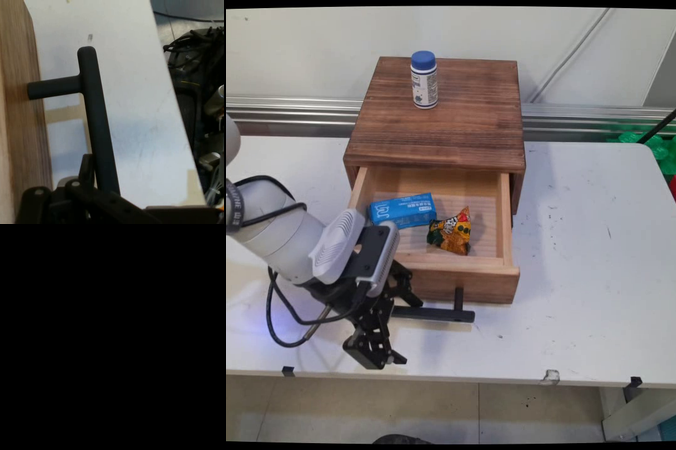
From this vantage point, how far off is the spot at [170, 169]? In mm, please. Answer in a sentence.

The spot at [170, 169] lies at roughly 257 millimetres from the camera.

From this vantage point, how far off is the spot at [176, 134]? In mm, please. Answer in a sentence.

The spot at [176, 134] lies at roughly 266 millimetres from the camera.

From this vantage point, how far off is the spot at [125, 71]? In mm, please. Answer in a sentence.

The spot at [125, 71] lies at roughly 284 millimetres from the camera.

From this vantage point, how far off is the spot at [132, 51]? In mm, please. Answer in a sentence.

The spot at [132, 51] lies at roughly 289 millimetres from the camera.

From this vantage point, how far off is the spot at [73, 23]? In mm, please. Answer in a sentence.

The spot at [73, 23] lies at roughly 300 millimetres from the camera.

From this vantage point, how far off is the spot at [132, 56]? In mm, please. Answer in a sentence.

The spot at [132, 56] lies at roughly 288 millimetres from the camera.

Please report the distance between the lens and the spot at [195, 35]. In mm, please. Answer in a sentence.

The scene depth at the spot at [195, 35] is 715 millimetres.

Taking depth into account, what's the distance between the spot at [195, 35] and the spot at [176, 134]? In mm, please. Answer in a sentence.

Going straight from the spot at [195, 35] to the spot at [176, 134] covers 519 millimetres.

